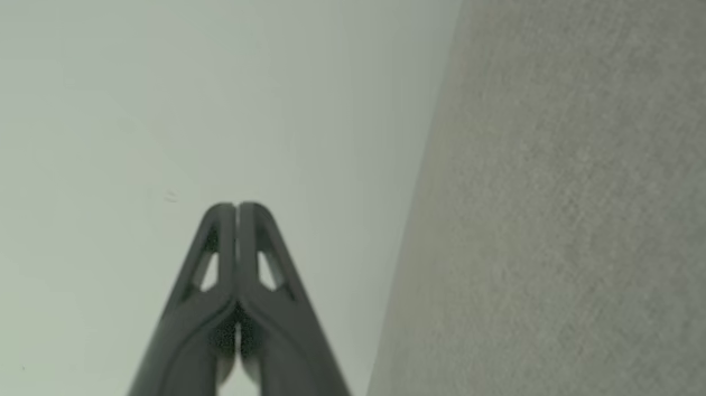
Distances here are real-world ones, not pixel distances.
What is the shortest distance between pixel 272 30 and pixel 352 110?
134 millimetres

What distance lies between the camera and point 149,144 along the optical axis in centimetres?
63.3

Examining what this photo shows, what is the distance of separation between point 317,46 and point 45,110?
0.327 m

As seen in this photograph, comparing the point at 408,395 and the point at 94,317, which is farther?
the point at 94,317

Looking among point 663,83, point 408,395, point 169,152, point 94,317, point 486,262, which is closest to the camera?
point 663,83

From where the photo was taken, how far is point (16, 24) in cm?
52.6

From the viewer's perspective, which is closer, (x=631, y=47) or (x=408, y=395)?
(x=631, y=47)

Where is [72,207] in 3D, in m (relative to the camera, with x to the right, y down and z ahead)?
(-0.370, 0.013, 0.669)

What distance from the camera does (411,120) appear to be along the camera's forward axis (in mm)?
670

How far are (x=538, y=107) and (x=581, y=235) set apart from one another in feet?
0.201

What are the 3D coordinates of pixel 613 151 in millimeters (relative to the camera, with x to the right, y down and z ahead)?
(90, -17, 214)

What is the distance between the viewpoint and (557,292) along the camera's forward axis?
9.74 inches

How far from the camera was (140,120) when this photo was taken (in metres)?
0.614

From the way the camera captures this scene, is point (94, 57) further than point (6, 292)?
No

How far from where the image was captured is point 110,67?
0.571 m

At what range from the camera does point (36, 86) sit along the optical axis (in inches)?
22.36

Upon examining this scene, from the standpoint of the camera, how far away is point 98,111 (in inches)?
23.54

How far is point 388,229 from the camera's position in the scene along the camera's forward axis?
0.763m

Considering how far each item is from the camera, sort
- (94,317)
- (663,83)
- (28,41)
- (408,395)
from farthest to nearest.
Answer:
1. (94,317)
2. (28,41)
3. (408,395)
4. (663,83)

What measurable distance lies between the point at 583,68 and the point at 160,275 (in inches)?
25.88

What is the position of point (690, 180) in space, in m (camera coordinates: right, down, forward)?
(0.098, -0.005, 0.183)

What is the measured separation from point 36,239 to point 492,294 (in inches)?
25.14
